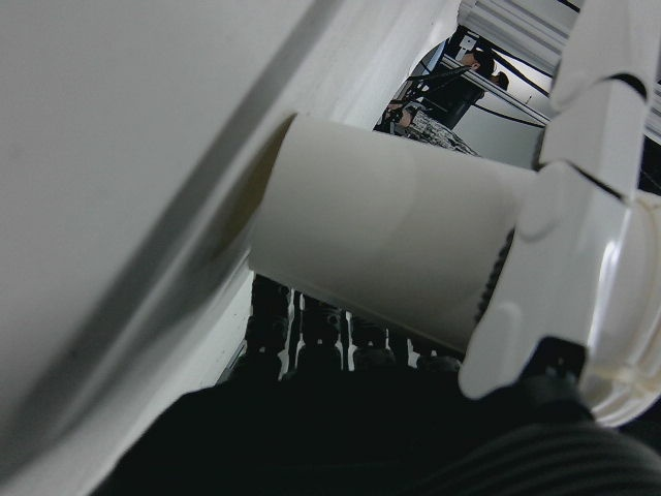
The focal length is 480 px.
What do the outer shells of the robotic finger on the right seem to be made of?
They seem to be made of smooth, hard white plastic.
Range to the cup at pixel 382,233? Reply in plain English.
Looks like 11.3 centimetres.
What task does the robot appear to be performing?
The robot appears to be handling an object with its hand at a pale surface.
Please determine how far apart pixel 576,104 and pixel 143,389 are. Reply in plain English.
They're about 13.6 centimetres apart.
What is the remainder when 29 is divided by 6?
The remainder is 5.
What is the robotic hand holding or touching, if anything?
It appears to be holding a plain white cylindrical object that resembles a cup.
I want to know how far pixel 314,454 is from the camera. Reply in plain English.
Maybe 8.8 centimetres.
